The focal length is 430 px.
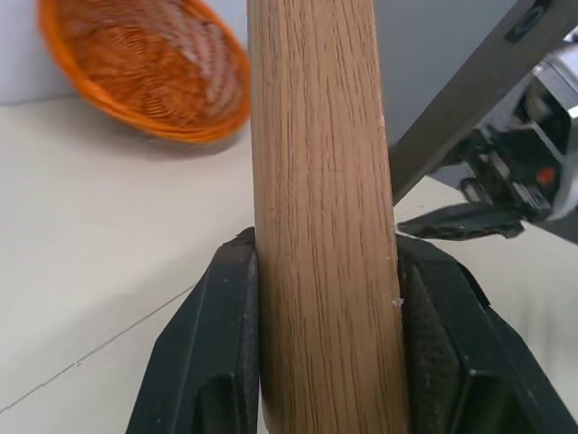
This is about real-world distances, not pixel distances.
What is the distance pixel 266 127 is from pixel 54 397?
239mm

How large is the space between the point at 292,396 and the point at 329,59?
2.76 inches

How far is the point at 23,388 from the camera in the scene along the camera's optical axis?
24.7 cm

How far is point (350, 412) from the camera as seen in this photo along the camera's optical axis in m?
0.08

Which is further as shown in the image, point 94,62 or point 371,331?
point 94,62

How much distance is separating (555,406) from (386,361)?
26mm

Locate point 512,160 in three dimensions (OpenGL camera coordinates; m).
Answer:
(0.124, 0.032, -0.237)

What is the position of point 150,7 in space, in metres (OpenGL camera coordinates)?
(-0.180, 0.272, -0.543)

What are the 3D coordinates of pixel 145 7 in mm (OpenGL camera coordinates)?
(-184, 270, -540)

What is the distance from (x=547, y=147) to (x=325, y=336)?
0.20 meters

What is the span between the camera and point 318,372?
78mm

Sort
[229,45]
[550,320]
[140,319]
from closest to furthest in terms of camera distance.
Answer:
[140,319], [550,320], [229,45]

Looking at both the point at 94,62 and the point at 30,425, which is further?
the point at 94,62

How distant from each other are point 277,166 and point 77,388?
23.7cm

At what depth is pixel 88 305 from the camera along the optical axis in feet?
1.00

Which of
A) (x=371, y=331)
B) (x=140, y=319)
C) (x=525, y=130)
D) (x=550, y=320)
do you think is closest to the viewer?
(x=371, y=331)

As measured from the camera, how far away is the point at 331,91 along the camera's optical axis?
92 millimetres

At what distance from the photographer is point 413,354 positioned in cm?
7.6

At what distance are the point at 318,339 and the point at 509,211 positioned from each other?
20.0 cm

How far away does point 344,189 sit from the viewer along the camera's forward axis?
0.09m

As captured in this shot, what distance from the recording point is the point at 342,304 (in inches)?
3.12

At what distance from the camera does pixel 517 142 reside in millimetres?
233

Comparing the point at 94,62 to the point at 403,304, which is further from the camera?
the point at 94,62
